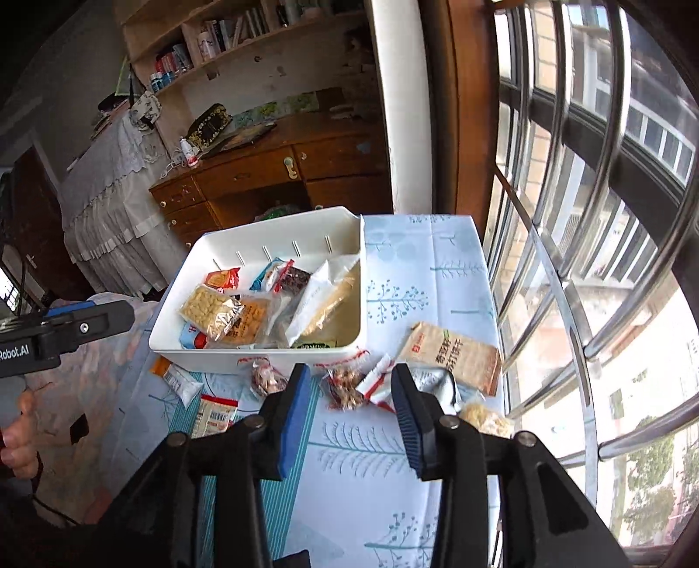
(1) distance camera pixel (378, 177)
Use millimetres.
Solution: 876
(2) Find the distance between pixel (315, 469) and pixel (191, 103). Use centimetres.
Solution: 184.1
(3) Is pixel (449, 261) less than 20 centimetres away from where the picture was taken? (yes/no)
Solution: No
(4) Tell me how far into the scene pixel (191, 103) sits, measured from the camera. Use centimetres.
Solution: 106.1
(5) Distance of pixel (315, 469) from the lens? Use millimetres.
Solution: 263
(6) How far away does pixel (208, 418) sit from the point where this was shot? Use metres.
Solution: 0.306
